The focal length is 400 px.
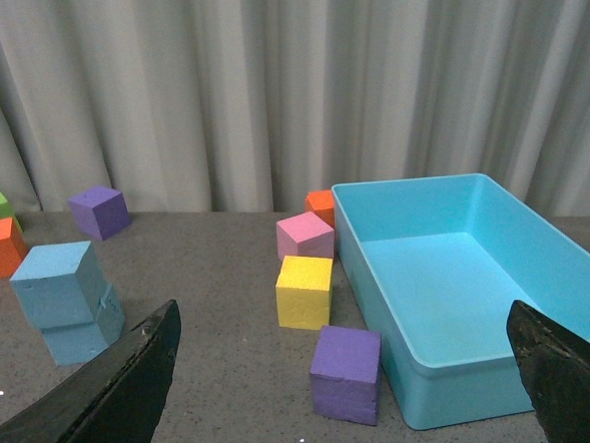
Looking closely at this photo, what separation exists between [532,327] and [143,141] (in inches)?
26.29

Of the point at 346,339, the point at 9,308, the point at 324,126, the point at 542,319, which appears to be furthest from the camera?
the point at 324,126

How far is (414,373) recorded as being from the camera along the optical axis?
320mm

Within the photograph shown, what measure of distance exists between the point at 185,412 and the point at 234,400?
0.047 metres

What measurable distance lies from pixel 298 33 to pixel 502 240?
1.409 ft

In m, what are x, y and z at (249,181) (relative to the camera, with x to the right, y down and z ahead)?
(-0.079, -0.070, 0.703)

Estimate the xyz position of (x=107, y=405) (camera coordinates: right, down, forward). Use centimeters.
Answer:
(-3.2, 3.2, 6.9)

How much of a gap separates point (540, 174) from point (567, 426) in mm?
744

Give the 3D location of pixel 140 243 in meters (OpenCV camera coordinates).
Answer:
(-0.247, 0.035, 0.644)

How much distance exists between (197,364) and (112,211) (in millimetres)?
344

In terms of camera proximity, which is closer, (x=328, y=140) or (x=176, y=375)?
(x=176, y=375)

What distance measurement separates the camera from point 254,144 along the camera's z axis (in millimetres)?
662

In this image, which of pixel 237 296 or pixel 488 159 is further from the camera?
pixel 488 159

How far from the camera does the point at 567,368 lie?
0.078m

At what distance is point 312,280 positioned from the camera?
0.450 m

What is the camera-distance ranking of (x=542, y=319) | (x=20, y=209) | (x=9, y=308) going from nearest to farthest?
(x=542, y=319) < (x=9, y=308) < (x=20, y=209)

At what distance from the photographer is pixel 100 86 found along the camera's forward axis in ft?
2.093

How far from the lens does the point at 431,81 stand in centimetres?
63.7

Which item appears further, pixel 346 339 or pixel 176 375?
pixel 176 375

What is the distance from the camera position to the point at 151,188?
714 millimetres

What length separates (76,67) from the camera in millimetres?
612

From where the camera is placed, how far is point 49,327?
1.331 feet

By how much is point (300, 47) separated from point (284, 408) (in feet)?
1.665
